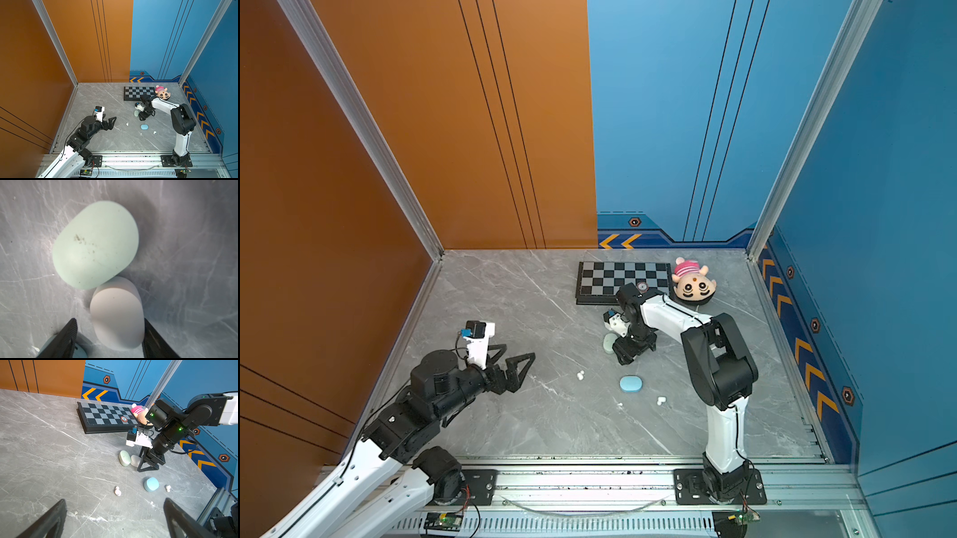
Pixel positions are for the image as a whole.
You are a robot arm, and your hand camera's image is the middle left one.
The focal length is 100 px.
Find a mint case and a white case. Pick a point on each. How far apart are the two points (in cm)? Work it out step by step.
Mint case: pixel (95, 244), depth ≈ 5.8 cm
White case: pixel (117, 315), depth ≈ 7.4 cm
Gap across the image ≈ 4.8 cm
Depth gap = 7.4 − 5.8 = 1.6 cm
Total distance = √(gap across the image² + depth gap²) = √(4.8² + 1.6²) = 5.1 cm
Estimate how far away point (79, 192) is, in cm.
7.4
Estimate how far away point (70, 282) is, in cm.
7.1
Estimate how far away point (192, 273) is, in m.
0.081
